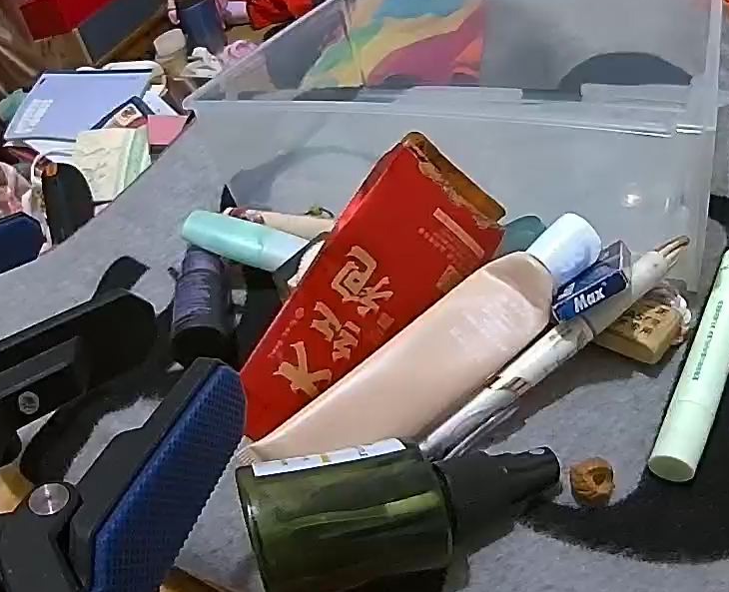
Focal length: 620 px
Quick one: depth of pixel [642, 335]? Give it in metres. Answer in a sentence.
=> Pixel [642, 335] appears at a camera distance of 0.202 metres.
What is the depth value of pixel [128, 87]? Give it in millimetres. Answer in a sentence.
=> From where the picture was taken, pixel [128, 87] is about 956 millimetres away.
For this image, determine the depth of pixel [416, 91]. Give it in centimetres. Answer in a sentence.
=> Looking through the camera, pixel [416, 91] is about 40.9 centimetres away.
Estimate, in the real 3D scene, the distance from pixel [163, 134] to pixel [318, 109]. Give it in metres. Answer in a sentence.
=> Pixel [163, 134] and pixel [318, 109] sit about 0.684 metres from each other.
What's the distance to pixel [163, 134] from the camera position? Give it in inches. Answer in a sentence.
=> The camera is separated from pixel [163, 134] by 34.1 inches.
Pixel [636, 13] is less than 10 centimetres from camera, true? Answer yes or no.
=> no
